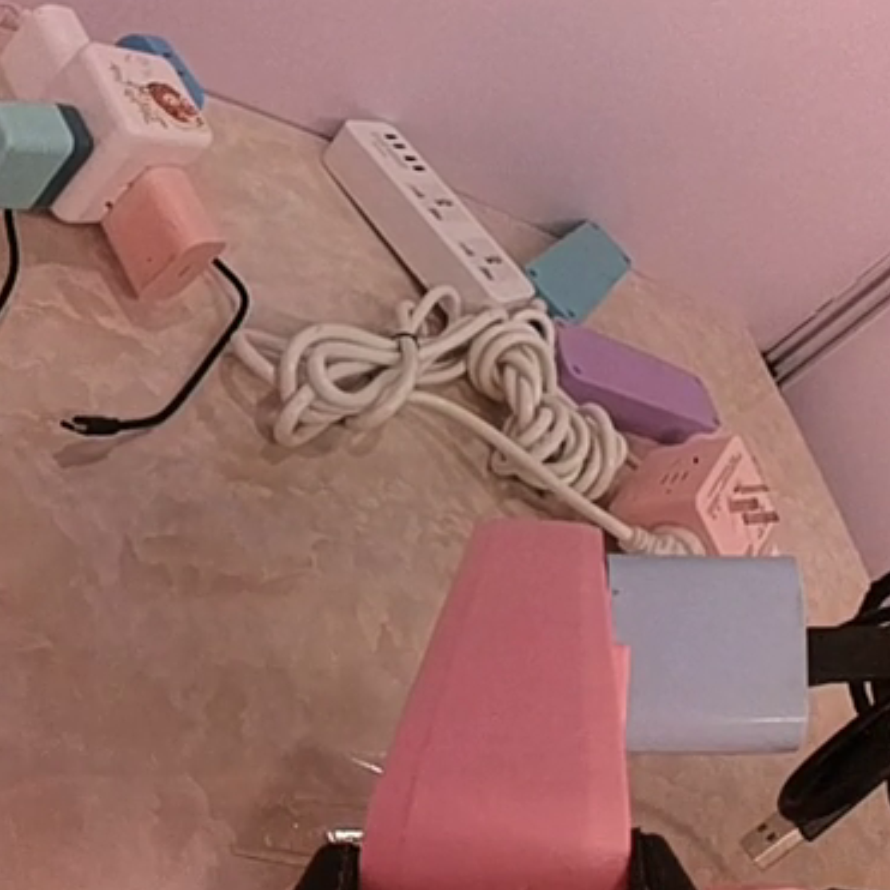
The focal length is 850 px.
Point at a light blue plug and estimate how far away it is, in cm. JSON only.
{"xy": [576, 272], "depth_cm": 57.5}
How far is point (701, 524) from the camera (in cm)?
41.2
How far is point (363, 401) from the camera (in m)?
0.36
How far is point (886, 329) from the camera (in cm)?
81.1
